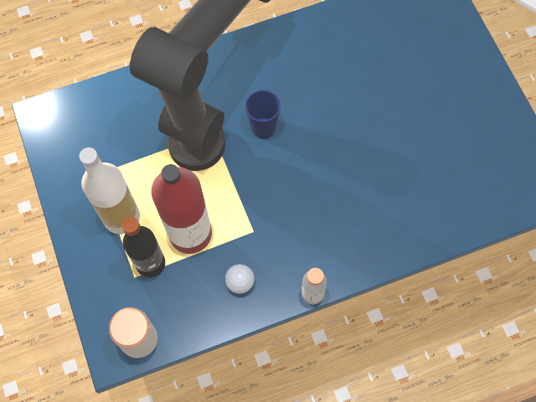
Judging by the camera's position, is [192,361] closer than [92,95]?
No

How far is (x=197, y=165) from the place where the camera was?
5.392 feet

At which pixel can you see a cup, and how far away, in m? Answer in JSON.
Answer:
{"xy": [262, 110], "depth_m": 1.688}

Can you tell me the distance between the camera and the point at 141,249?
1.449 m

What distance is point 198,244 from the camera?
1569mm

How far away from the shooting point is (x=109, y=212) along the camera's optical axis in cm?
150.7

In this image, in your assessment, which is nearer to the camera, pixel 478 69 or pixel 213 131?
pixel 213 131

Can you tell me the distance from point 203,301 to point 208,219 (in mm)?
168

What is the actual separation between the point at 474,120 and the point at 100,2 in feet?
4.826

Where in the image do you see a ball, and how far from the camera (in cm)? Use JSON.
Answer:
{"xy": [239, 279], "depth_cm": 153.1}

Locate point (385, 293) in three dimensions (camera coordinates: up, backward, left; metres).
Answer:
(-0.265, -2.294, -0.337)

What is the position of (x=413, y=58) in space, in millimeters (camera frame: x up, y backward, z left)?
(315, -1765, -320)

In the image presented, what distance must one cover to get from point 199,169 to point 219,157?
4.8cm

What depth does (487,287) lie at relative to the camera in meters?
2.295

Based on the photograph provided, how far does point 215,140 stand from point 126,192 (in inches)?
9.04

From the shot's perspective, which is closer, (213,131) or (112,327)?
(112,327)

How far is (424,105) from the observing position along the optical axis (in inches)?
67.80

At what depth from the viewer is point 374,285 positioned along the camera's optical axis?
1580mm

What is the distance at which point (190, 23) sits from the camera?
1.361 meters
